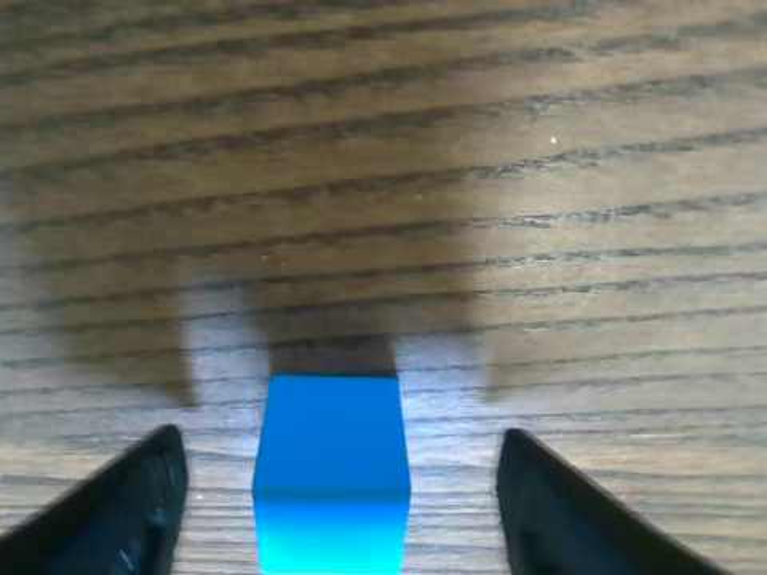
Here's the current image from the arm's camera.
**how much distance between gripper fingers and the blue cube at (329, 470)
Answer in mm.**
15

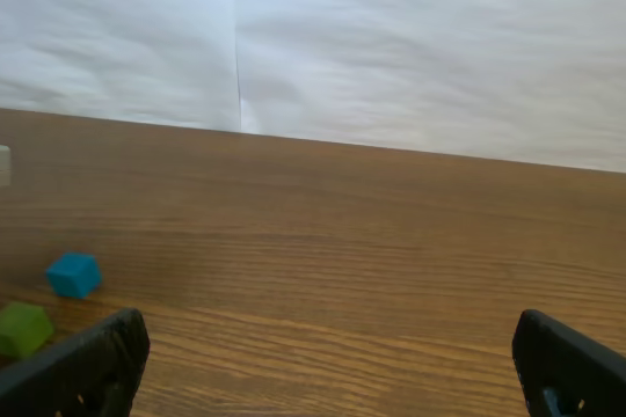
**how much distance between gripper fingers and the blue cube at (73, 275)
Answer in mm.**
302

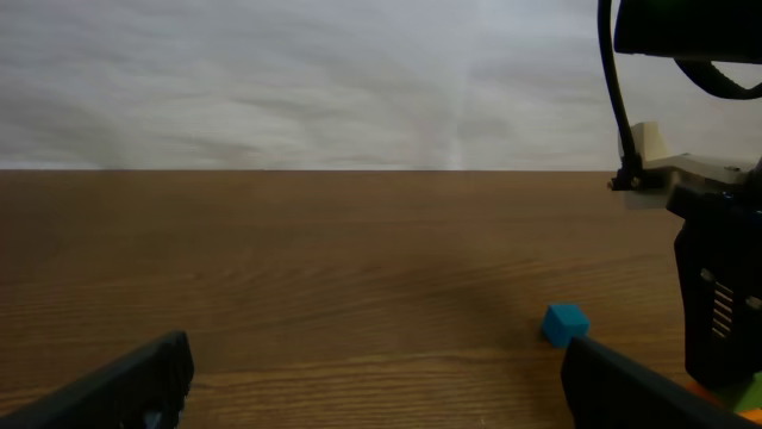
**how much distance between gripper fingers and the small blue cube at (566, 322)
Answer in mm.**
292

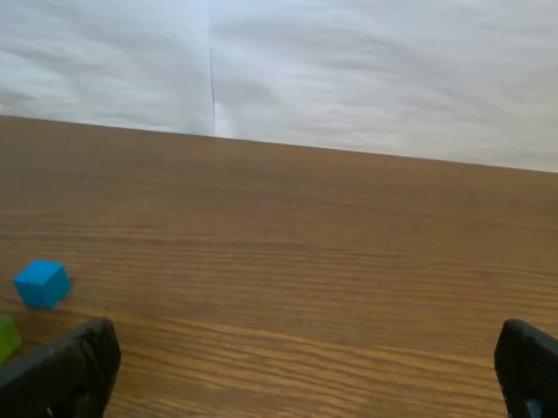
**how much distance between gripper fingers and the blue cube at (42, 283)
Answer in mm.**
302

